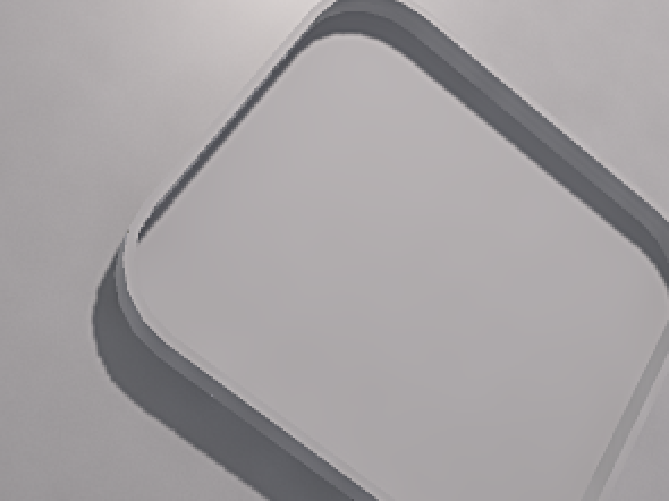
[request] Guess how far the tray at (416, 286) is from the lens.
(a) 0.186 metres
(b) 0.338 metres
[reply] b
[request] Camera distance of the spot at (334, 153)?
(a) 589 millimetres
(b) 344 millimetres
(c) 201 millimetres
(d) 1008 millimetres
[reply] b
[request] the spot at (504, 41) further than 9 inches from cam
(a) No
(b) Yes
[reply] b
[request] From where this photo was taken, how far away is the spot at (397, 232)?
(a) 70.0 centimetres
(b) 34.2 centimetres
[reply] b
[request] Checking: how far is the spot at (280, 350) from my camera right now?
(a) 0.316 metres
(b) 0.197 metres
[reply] a
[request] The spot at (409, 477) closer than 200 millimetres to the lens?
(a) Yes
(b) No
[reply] b
